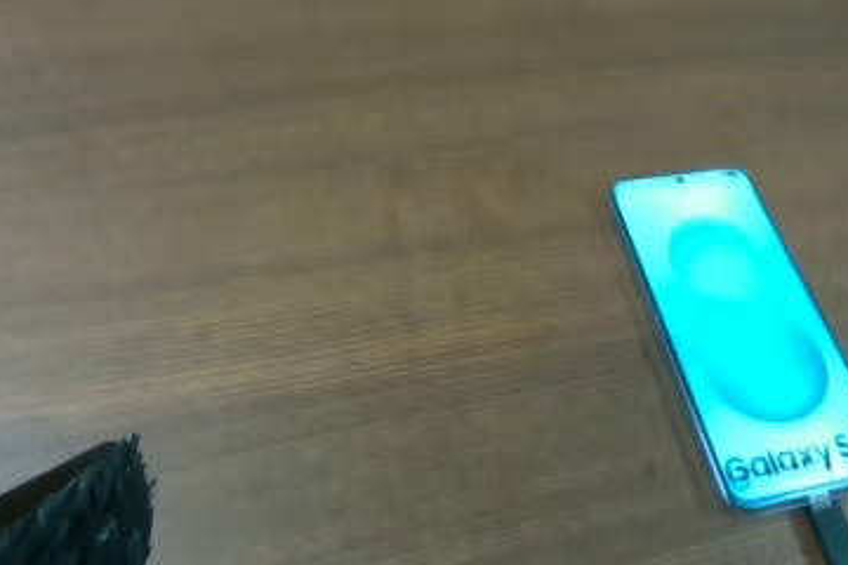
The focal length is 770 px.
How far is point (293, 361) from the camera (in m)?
0.28
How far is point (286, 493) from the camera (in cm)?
24.9
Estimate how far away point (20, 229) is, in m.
0.30
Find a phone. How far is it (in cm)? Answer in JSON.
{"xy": [780, 403], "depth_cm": 28.5}
